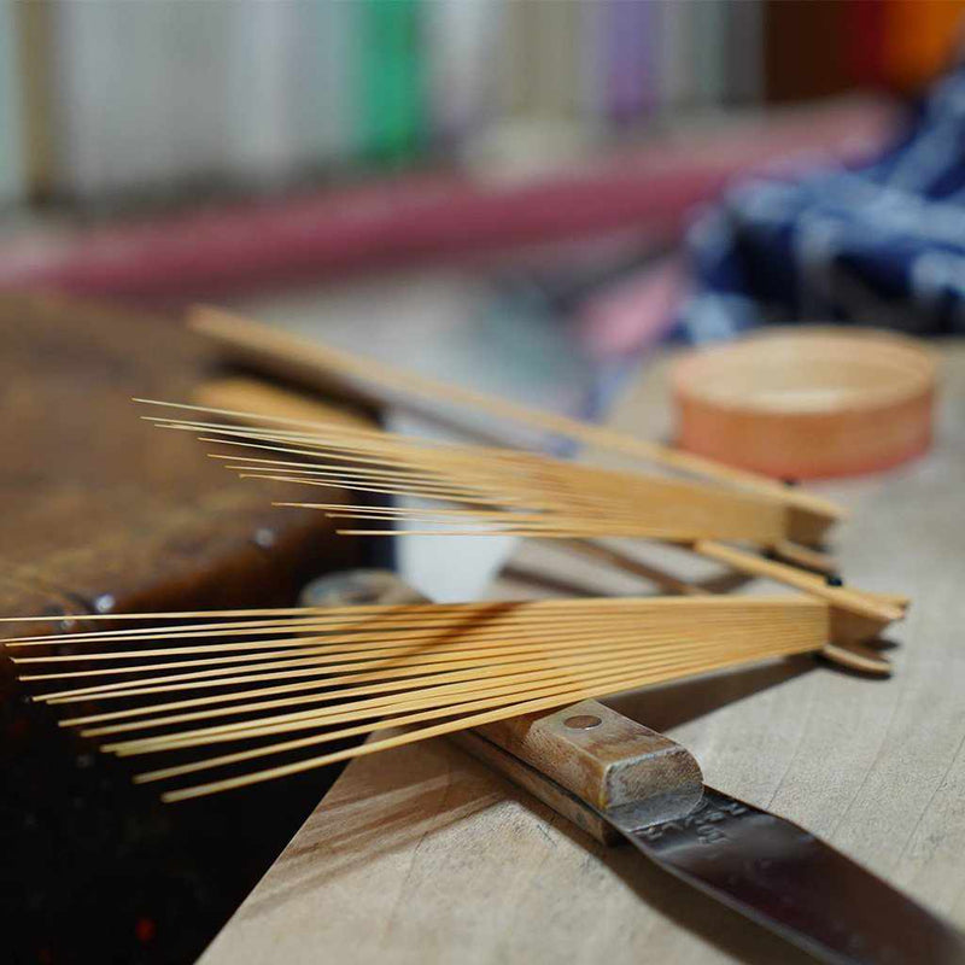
Who is nearer to the camera, the round wooden bowl at (808,402) or the wooden handled tool at (554,740)?
wooden handled tool
Give me the width of the wooden handled tool at (554,740), please. I need it in inches. Just the number.
1.1
What does the round wooden bowl at (808,402) measure lengthwise? I need it in inches. Just the number.
3.7
Q: distance between the wooden handled tool at (554,740) and the round wooden bowl at (808,402)? I need it in inches. Just the number.
11.9
